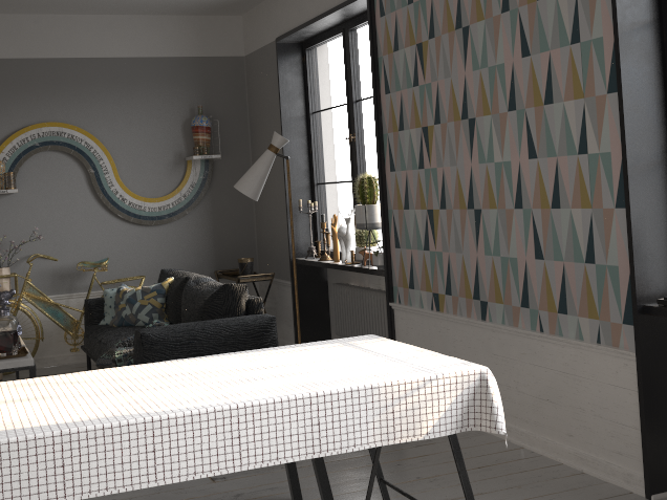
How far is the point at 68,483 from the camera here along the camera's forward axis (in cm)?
239

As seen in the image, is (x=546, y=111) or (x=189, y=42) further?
(x=189, y=42)

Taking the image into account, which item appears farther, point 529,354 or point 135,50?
point 135,50

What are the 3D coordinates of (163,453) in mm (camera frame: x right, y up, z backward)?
(-451, -535, -2483)

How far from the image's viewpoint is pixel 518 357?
15.6 ft

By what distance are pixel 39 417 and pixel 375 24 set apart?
158 inches

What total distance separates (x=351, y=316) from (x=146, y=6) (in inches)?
124

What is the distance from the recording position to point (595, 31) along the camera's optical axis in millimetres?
3984

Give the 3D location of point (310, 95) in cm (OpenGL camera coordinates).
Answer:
(-19, 127, -759)

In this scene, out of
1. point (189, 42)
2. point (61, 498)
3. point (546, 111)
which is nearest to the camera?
point (61, 498)

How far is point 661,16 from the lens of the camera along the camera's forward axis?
3.88 metres

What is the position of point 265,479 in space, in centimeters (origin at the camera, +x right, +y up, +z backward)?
(-32, -108, -447)

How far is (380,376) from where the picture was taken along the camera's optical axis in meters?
2.82

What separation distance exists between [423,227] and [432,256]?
0.62 feet

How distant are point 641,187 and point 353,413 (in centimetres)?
183

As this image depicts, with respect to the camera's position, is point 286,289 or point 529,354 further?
point 286,289

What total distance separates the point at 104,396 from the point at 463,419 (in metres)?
1.07

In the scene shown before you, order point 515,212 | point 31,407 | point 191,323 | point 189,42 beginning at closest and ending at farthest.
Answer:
point 31,407, point 515,212, point 191,323, point 189,42

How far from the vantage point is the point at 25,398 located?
2.80m

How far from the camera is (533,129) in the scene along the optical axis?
4.46m

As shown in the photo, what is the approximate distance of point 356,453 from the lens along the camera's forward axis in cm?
481

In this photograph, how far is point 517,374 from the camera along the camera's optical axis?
4.79 meters

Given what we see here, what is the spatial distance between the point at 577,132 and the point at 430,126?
1.34m
